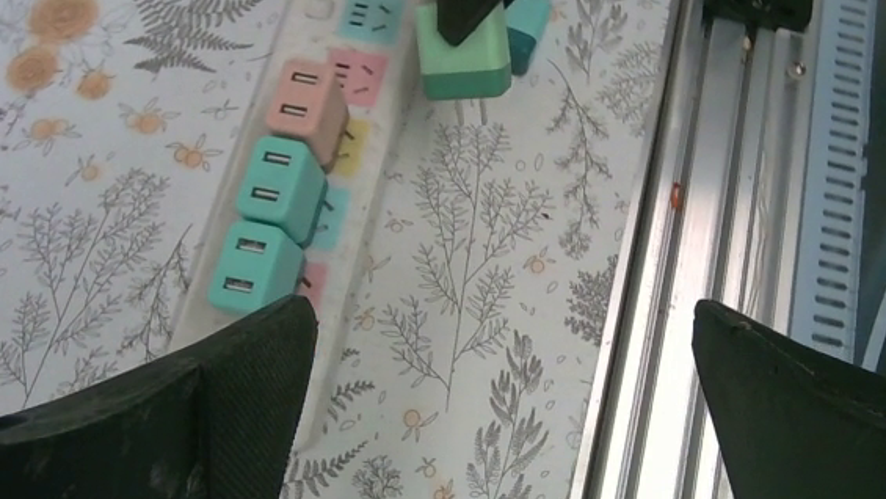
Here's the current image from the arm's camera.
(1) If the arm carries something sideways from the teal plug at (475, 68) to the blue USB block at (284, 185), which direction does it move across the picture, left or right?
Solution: left
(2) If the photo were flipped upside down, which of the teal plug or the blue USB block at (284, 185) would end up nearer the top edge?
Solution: the blue USB block
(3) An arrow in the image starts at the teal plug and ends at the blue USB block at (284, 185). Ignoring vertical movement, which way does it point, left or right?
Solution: left
